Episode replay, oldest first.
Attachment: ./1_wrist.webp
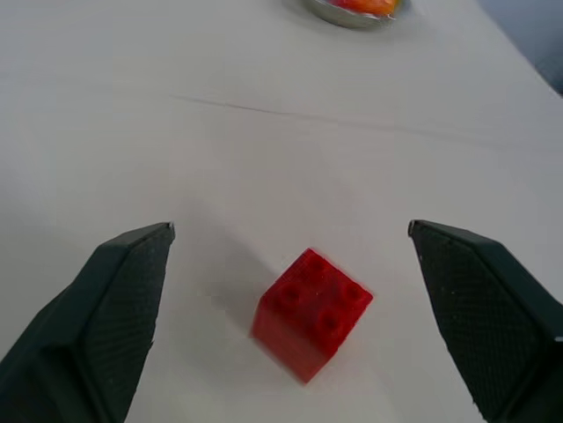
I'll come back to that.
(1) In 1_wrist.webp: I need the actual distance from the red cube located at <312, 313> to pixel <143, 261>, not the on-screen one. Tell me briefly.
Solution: About 67 millimetres apart.
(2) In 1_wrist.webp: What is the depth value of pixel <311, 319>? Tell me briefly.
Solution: Looks like 123 millimetres.
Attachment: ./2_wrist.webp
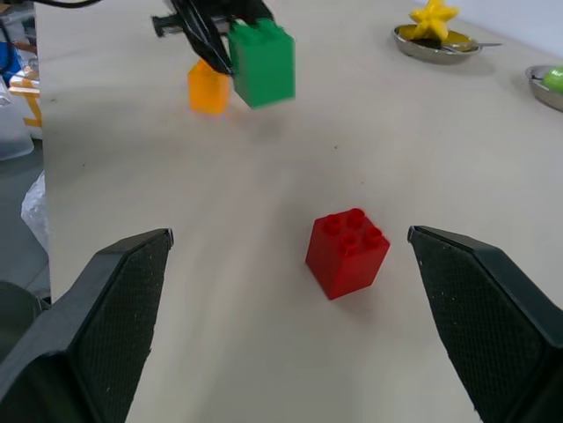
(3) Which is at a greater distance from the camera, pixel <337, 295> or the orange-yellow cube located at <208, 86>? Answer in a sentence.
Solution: The orange-yellow cube located at <208, 86> is the more distant one.
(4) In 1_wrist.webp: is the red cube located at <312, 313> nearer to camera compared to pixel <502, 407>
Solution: No
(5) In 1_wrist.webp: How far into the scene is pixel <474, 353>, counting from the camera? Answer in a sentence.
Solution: Its depth is about 72 millimetres.
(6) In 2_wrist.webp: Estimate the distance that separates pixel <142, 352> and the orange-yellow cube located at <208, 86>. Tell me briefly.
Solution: Estimated: 296 millimetres.
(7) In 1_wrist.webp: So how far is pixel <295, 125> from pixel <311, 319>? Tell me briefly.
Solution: Roughly 176 millimetres in a straight line.
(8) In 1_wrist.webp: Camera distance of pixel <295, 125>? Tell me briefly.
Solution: 265 millimetres or so.
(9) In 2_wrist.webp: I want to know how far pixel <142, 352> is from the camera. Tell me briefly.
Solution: Roughly 78 millimetres.
